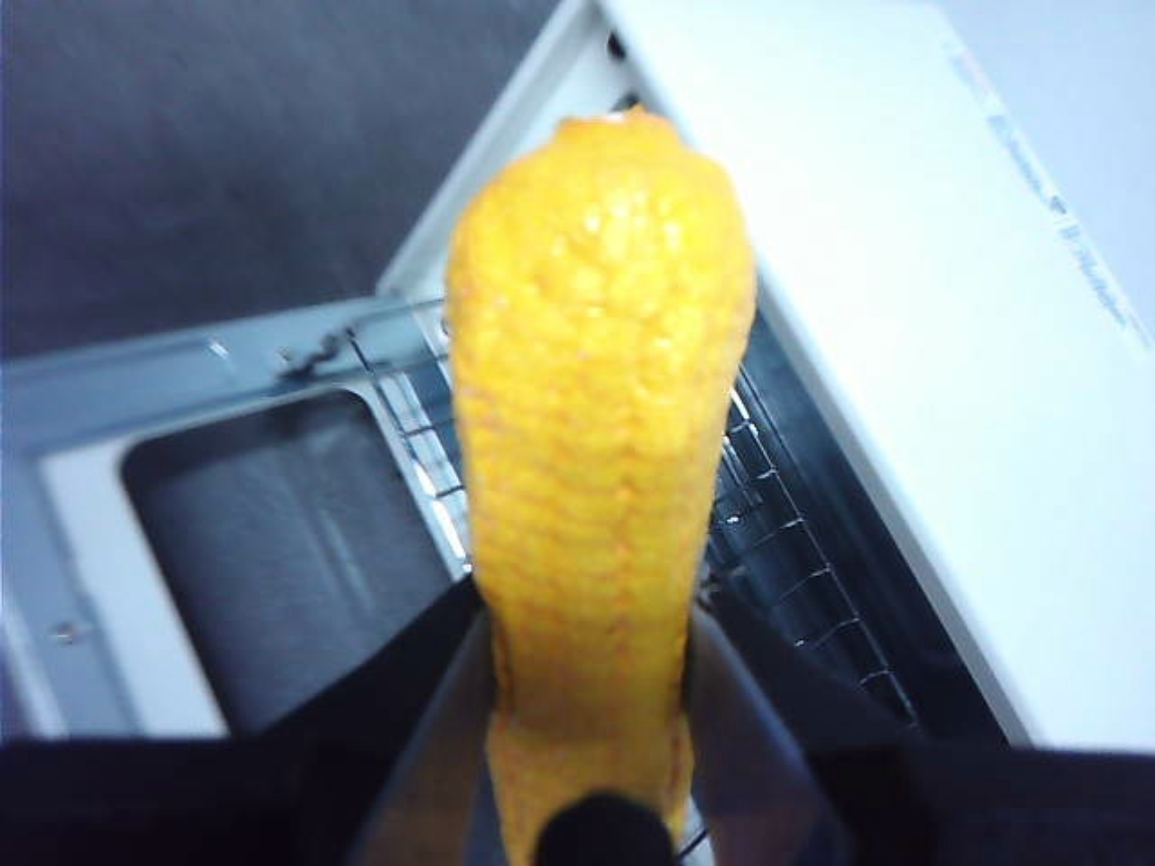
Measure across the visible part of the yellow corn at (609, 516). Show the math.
Physical span ≈ 8.6 cm
Edge pixels: (594, 119), (621, 792)
Apparent span = √((621 − 594)² + (792 − 119)²) = 674 px
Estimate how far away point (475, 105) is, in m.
0.468
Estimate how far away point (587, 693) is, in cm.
10.4
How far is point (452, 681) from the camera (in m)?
0.089
